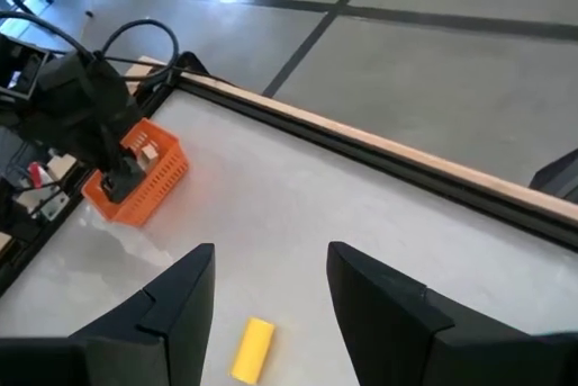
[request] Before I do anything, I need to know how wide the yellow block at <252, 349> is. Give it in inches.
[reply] Looks like 1.2 inches.
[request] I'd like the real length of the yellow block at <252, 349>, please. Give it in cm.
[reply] It's about 6.4 centimetres long.
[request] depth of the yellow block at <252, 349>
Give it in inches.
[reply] The yellow block at <252, 349> sits about 14.8 inches away.
